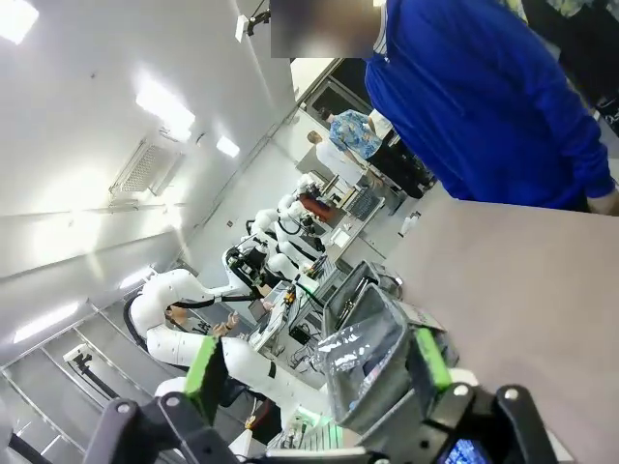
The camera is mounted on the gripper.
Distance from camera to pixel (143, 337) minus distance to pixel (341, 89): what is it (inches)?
-180.9

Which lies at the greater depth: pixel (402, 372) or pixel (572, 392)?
pixel (402, 372)

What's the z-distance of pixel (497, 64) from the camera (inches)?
21.2

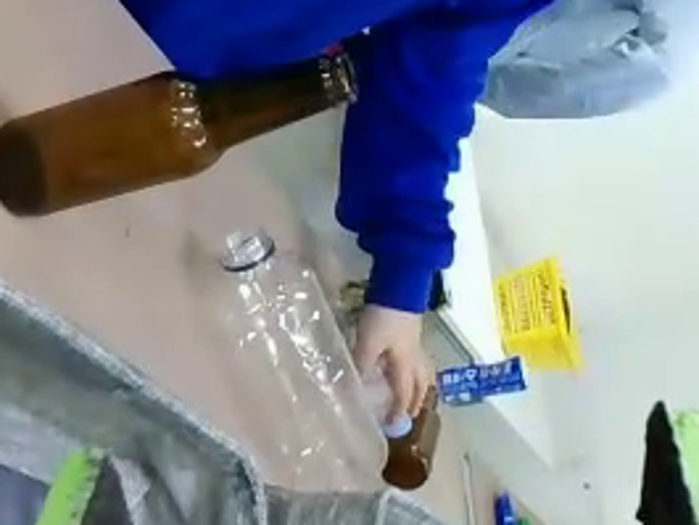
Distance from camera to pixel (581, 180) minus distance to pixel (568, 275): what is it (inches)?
-23.1

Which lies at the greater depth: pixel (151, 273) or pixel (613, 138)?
pixel (613, 138)

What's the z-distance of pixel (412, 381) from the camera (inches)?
40.3

